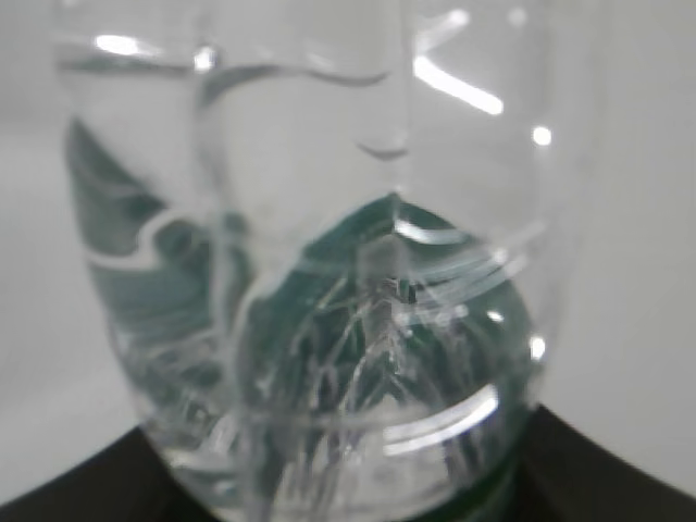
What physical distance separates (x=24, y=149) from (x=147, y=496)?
0.195 meters

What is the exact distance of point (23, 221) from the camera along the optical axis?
21.7 cm

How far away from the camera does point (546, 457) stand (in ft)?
0.236

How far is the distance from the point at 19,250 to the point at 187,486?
18.4cm

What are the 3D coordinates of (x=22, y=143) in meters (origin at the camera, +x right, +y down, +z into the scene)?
(-0.129, -0.039, 0.212)

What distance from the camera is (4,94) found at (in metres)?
0.203

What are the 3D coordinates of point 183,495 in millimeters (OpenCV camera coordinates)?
(-21, 32, 69)

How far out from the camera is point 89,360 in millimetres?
257

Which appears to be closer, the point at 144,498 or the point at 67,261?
the point at 144,498

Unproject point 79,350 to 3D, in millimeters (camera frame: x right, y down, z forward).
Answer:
(-126, 51, 250)

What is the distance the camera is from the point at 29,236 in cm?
22.0

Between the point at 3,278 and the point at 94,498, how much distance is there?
18.0cm

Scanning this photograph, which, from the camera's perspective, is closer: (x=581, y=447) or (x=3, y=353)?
(x=581, y=447)

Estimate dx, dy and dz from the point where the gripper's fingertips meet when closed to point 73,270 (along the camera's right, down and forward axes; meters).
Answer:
(-0.124, -0.012, 0.122)

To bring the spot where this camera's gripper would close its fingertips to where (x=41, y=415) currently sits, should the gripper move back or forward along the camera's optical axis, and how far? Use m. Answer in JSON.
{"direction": "forward", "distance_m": 0.110}

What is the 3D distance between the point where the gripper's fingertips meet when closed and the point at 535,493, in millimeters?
62

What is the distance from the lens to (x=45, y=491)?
6.5 centimetres

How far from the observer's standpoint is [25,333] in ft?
0.723

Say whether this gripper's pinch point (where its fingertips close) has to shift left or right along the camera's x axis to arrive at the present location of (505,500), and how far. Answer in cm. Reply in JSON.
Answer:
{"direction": "right", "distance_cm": 2.2}

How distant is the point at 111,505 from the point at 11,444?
19.7cm

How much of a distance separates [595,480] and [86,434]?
0.255 metres

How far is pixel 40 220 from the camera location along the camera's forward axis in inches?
8.85

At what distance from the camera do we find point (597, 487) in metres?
0.064

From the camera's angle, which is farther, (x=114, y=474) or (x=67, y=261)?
(x=67, y=261)

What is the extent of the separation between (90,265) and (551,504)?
0.232m
